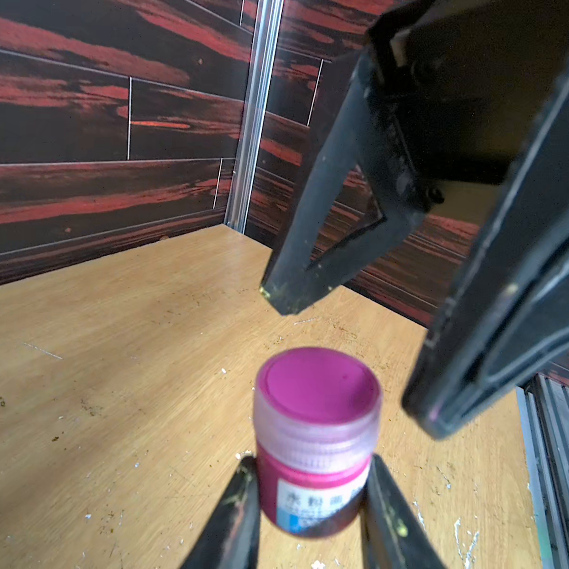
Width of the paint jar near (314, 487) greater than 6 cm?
no
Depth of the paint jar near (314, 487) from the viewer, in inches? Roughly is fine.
3
